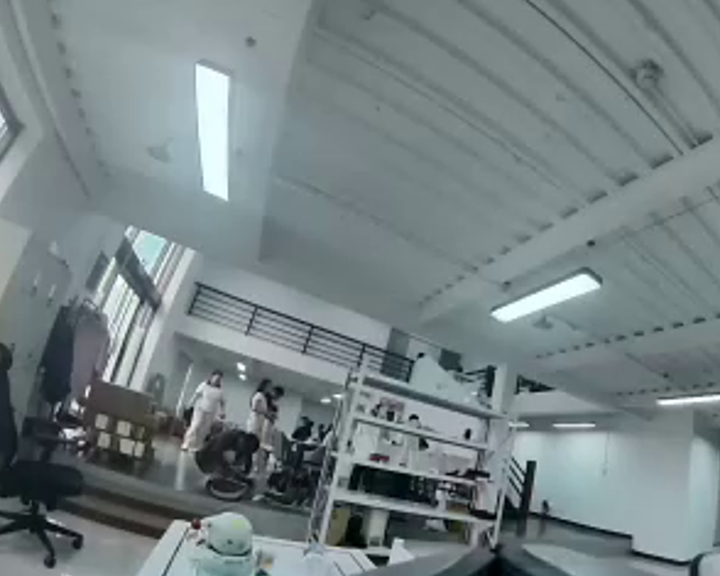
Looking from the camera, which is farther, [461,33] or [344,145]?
[344,145]

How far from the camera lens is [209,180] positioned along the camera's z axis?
2736 millimetres

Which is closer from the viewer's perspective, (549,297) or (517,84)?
(517,84)

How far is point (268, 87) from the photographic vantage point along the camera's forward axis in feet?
6.781

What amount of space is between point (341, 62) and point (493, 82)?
812 mm

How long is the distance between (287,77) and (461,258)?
2059mm

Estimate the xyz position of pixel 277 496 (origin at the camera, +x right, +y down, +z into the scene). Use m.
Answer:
(-1.074, 2.314, 4.013)

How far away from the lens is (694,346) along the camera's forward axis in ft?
9.203

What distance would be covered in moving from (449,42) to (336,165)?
1272mm

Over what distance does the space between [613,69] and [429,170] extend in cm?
131.3

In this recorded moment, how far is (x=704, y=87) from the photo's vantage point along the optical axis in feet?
3.895

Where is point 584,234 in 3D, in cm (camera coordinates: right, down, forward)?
(146.4, -42.7, 221.7)

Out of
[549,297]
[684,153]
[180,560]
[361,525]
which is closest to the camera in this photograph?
[180,560]

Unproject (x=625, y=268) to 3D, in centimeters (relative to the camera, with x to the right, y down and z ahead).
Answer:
(208.3, -24.9, 249.4)

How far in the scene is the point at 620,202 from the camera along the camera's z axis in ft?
6.305

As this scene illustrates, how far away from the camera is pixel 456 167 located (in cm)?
239.3

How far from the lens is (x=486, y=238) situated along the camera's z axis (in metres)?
2.922

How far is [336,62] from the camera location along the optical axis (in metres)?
2.021

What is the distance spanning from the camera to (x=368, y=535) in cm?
323.1

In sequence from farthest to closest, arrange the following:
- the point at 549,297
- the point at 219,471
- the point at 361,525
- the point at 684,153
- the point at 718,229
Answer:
the point at 219,471, the point at 361,525, the point at 549,297, the point at 718,229, the point at 684,153

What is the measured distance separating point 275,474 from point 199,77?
3.998 m

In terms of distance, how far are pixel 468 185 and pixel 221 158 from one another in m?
1.595

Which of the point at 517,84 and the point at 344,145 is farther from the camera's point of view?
the point at 344,145
